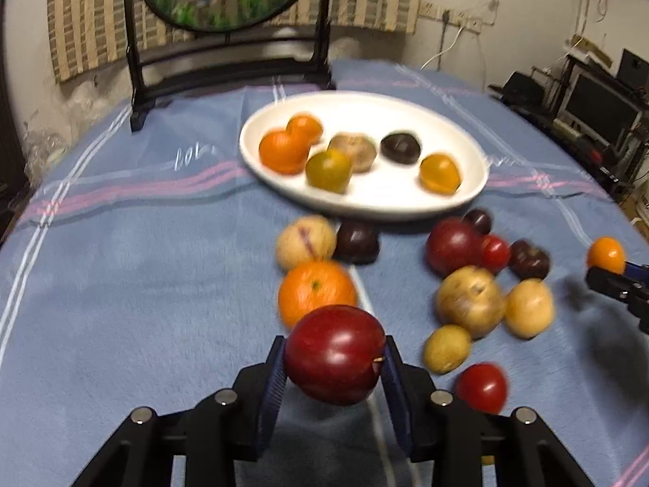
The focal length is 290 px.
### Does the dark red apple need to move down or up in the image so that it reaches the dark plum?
Up.

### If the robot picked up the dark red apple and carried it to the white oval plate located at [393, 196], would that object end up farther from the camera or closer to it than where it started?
Farther.

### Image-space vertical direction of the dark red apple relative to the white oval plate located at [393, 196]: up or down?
Down.

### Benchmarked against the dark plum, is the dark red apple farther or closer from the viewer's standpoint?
Closer.

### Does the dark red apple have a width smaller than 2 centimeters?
Nope.

